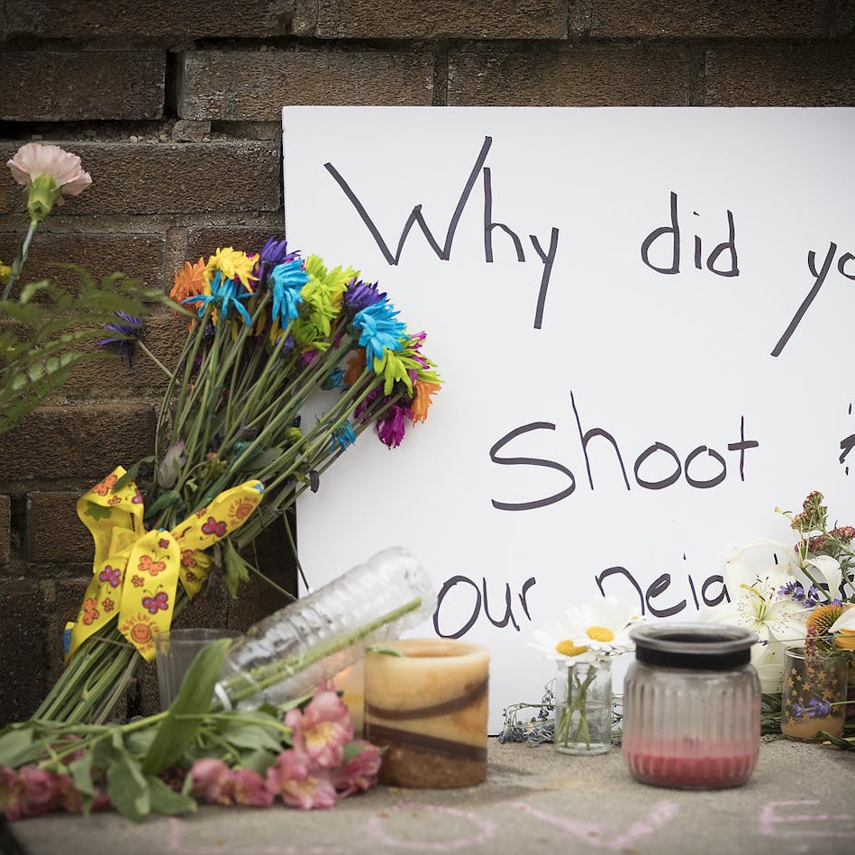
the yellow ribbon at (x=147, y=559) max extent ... 0.17 metres
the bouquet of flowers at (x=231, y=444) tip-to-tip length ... 0.39 metres
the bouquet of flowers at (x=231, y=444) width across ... 0.17 metres
